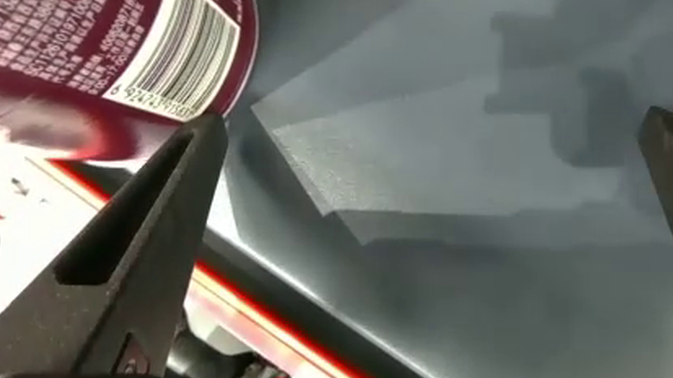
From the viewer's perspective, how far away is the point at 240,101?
5.52 inches

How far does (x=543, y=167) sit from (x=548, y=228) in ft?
0.05

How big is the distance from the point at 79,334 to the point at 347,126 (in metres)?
0.08

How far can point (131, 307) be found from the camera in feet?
0.28

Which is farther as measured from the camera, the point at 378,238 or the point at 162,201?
the point at 378,238

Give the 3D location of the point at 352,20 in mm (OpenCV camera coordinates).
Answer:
(5, -44, 137)

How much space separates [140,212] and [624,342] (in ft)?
0.37

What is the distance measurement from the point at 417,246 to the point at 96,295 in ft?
0.24

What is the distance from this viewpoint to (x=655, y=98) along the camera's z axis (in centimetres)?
12.7

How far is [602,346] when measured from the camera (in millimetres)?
127

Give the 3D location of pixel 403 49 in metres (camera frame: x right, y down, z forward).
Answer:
(0.018, -0.036, 0.135)

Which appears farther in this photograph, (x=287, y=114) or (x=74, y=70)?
(x=287, y=114)

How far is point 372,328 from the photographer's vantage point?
5.29 inches

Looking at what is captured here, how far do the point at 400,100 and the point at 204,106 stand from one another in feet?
0.15

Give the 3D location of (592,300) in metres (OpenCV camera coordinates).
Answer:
(0.062, 0.027, 0.127)

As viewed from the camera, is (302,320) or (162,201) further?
(302,320)

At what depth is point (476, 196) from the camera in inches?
5.18

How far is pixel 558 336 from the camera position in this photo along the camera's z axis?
0.420ft

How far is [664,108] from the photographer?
0.13 m

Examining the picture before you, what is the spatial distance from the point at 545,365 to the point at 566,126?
0.06m

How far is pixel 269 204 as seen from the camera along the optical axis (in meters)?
0.14
